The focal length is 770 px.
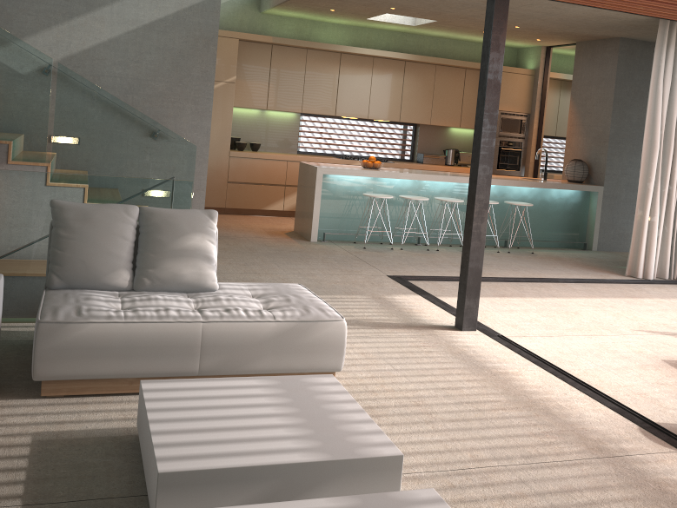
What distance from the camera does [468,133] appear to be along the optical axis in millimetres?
12534

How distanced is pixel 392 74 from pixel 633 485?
8900mm

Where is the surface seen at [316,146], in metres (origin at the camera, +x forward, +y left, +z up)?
(11.94, 0.34, 1.68)

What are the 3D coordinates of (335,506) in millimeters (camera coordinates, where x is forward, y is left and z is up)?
(2570, 9, -803)

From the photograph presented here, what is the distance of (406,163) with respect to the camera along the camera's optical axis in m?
11.8

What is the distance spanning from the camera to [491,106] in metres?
5.51

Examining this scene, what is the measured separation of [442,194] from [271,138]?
3067 millimetres

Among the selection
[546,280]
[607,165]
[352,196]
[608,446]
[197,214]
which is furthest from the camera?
[607,165]

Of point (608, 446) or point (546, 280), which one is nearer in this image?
point (608, 446)

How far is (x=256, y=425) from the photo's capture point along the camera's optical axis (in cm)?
315

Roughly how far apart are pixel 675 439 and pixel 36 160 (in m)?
5.57

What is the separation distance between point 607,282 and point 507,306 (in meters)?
2.05

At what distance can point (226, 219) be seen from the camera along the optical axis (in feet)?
34.4

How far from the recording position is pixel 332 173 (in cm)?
916

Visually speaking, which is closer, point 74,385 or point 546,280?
point 74,385

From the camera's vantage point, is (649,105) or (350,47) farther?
(350,47)

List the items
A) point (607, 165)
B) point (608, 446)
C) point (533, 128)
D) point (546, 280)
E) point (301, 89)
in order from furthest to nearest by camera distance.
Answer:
point (533, 128) > point (301, 89) > point (607, 165) > point (546, 280) > point (608, 446)

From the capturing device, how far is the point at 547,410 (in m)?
4.30

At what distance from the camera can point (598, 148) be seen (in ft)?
34.5

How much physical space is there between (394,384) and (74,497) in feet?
6.53

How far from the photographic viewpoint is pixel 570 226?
10538 mm

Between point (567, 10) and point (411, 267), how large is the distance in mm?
3427

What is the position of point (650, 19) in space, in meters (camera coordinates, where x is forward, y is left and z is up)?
(8.42, -3.57, 2.67)
